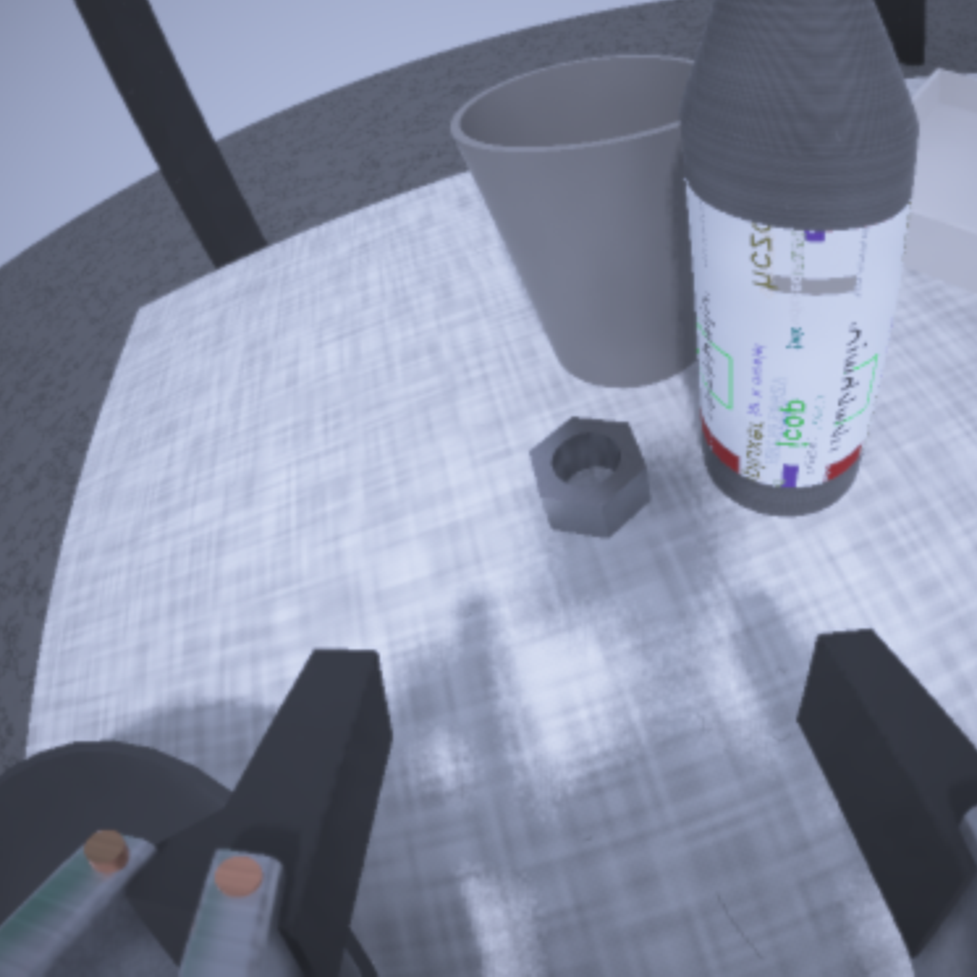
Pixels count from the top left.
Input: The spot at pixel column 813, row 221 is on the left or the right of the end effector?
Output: right
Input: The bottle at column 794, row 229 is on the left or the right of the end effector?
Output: right
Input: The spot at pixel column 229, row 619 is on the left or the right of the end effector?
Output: left
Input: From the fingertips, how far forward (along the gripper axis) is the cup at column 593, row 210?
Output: 10.7 cm
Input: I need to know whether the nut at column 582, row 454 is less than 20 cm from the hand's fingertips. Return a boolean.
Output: true
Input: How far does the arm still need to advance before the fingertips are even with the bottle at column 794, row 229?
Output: 4.8 cm
